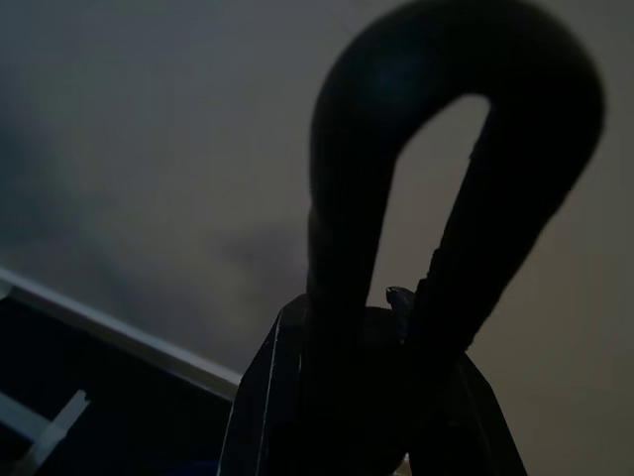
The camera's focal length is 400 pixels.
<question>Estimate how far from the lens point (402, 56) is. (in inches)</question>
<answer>It's roughly 3.0 inches from the lens.</answer>
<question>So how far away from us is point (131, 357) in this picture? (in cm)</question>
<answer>It's roughly 68.0 centimeters from the lens.</answer>
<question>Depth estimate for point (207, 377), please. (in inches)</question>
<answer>25.3 inches, roughly.</answer>
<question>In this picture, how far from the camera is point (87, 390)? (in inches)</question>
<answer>About 25.2 inches from the camera.</answer>
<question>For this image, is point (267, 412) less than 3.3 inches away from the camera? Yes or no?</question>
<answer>Yes</answer>
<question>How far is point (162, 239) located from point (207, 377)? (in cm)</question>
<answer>My estimate is 31.1 centimeters.</answer>
